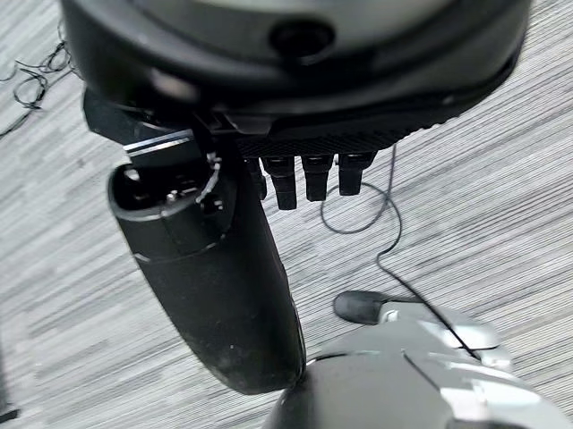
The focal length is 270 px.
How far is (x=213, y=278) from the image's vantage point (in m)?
0.07

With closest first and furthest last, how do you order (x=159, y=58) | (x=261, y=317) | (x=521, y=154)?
(x=159, y=58) < (x=261, y=317) < (x=521, y=154)

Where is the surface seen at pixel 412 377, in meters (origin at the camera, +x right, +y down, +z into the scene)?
(0.067, 0.081, 0.143)

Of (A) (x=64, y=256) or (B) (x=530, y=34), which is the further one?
(A) (x=64, y=256)

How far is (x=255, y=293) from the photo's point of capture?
75mm

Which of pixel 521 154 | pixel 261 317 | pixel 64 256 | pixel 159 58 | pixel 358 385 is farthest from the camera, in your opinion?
pixel 64 256

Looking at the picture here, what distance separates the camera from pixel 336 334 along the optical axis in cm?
61.2

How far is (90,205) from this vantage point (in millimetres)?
860

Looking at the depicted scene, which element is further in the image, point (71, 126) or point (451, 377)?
point (71, 126)

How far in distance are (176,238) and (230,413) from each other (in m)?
0.75

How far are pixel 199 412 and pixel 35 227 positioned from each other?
2.769 feet

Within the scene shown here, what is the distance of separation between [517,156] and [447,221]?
0.626ft

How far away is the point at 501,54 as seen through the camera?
0.05 meters

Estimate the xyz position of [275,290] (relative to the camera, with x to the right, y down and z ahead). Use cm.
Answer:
(-0.3, 2.0, 8.1)

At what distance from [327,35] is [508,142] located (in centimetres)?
71.7

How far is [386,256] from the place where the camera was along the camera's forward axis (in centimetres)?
60.9

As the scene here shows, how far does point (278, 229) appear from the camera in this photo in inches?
27.18

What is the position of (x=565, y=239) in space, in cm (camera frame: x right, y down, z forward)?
(55.3, 3.3, 52.9)

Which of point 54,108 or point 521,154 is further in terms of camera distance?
point 54,108

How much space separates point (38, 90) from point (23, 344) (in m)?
0.97

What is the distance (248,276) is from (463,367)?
15.6 centimetres

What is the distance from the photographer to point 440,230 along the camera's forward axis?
58.8 centimetres

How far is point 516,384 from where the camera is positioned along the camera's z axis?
5.64 inches
